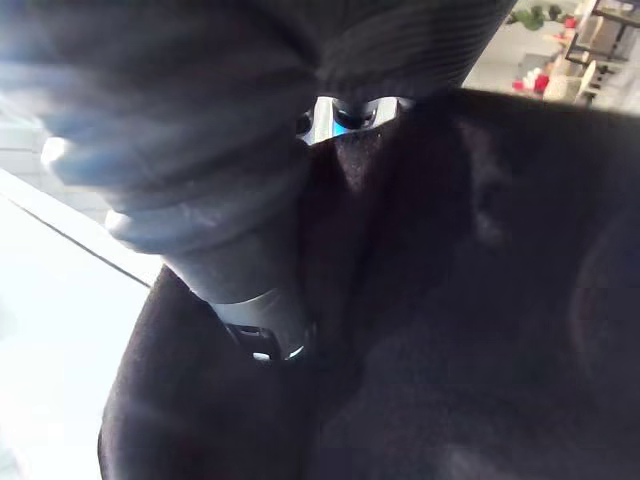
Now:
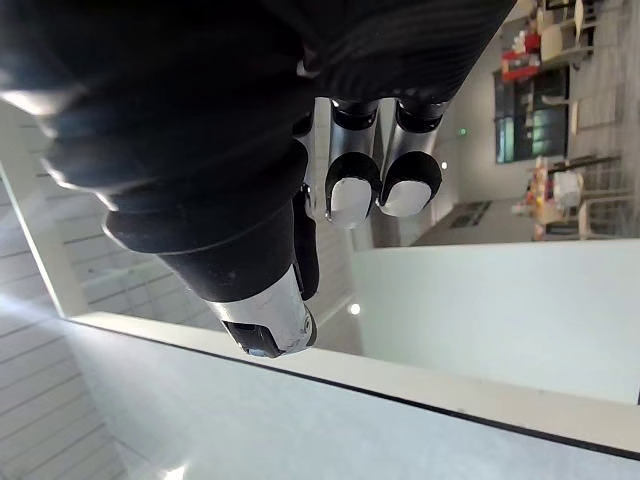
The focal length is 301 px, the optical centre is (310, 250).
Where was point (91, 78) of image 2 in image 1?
on the gripper
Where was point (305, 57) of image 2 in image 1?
on the gripper
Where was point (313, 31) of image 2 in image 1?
on the gripper
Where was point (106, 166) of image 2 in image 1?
on the gripper
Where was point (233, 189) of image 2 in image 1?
on the gripper
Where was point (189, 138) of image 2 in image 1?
on the gripper
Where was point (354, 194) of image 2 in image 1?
moved
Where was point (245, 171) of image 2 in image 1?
on the gripper
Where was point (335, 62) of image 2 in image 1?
on the gripper
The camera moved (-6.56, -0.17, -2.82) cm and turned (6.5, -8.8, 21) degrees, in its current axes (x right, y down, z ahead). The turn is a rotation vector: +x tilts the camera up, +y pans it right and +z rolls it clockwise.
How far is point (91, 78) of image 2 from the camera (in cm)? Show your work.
In image 1: it moves with the camera, so can't triangulate
Depth ≈ 3.8 cm
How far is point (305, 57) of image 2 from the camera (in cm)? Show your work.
In image 1: it moves with the camera, so can't triangulate
Depth ≈ 5.7 cm
